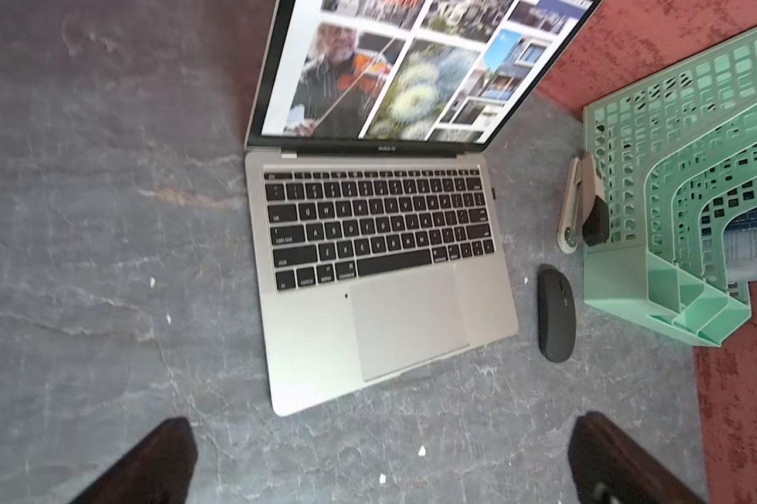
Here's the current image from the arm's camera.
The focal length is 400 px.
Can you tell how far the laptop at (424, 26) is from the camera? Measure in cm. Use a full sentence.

The z-distance from the camera to the laptop is 32.1 cm.

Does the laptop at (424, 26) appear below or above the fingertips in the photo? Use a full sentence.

The laptop at (424, 26) appears above the fingertips in the photo.

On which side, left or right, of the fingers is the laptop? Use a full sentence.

Horizontally, the laptop is offset from the gripper to the right.

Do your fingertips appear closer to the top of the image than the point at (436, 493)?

Yes.

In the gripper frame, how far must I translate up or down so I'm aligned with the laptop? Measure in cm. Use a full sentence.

In the tool frame, the up-or-down offset from the tool line to the laptop is 6.8 cm up.

